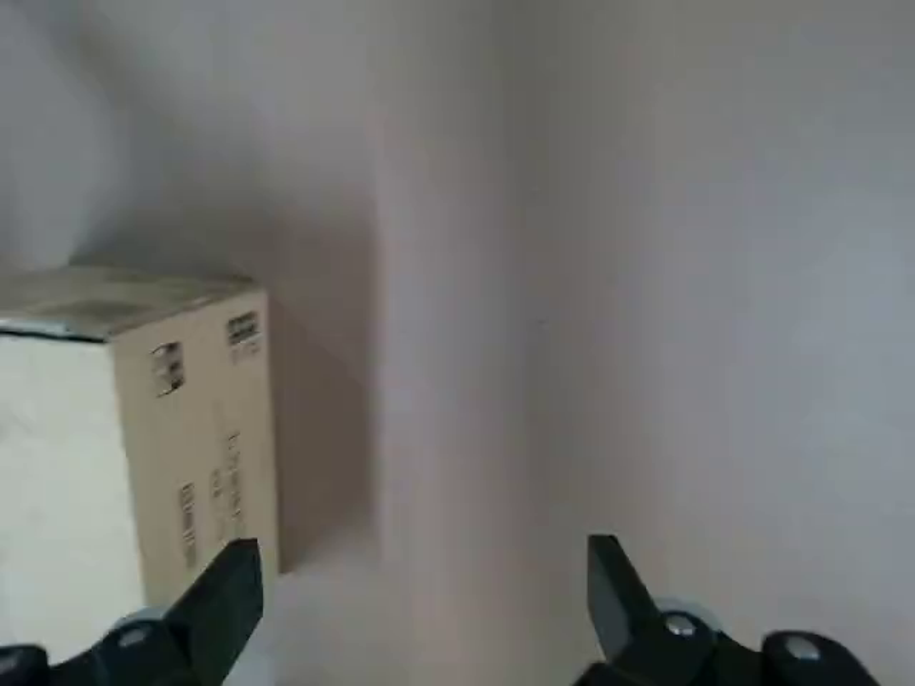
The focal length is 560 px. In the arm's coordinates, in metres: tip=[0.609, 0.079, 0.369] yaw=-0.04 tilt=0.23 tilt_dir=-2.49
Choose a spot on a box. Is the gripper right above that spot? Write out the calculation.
Box: at (186, 429)
Spot straight below the gripper: (523, 303)
Gap right in the picture ~ -0.255 m
Gap up in the picture ~ -0.083 m
Picture right, in the arm's axes = (cos(yaw), sin(yaw)) = (cos(-0.04), sin(-0.04)) = (0.999, -0.040)
Picture up, in the arm's axes = (-sin(yaw), cos(yaw)) = (0.040, 0.999)
Move = gap right * picture right + gap up * picture up = -0.255 * (0.999, -0.040) + (-0.083) * (0.040, 0.999) = (-0.258, -0.073) m
New position = tip + move = (0.609, 0.079) + (-0.258, -0.073) = (0.351, 0.006) m
Distance to move = sqrt((-0.258)**2 + (-0.073)**2) = 0.268 m
Lined up (within 0.02 m)? 0.268 >= 0.02, so no
